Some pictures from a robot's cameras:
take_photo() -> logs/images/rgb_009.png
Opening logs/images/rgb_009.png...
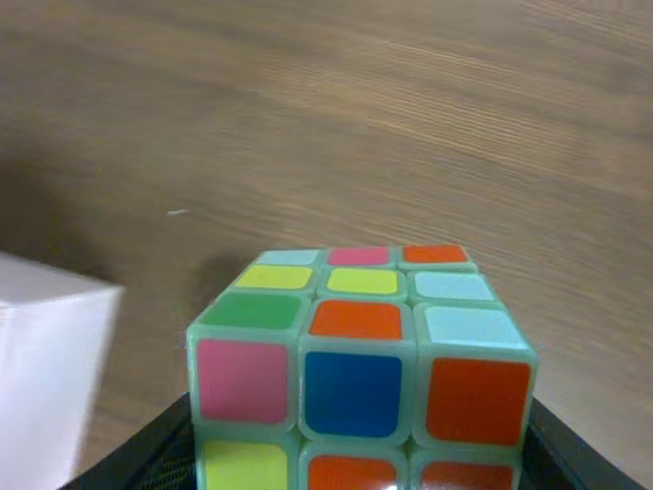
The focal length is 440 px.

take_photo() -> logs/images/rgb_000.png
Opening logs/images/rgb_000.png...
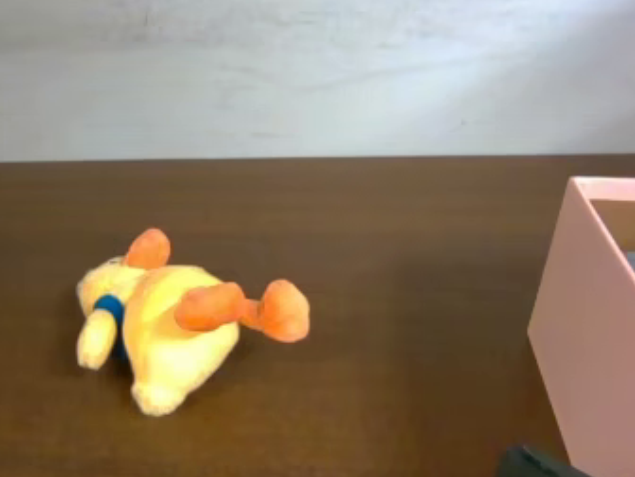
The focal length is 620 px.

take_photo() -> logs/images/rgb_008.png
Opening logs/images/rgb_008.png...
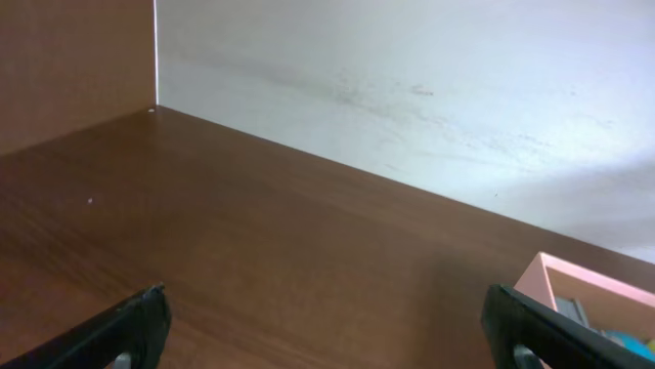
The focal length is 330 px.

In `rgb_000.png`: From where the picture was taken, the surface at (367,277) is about 17.6 inches away.
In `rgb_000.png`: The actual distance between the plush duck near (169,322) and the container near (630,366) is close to 8.0 inches.
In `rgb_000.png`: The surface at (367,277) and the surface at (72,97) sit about 14.1 inches from each other.
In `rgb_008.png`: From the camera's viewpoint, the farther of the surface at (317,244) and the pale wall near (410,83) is the pale wall near (410,83).
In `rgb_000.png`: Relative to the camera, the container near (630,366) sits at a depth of 10.3 inches.
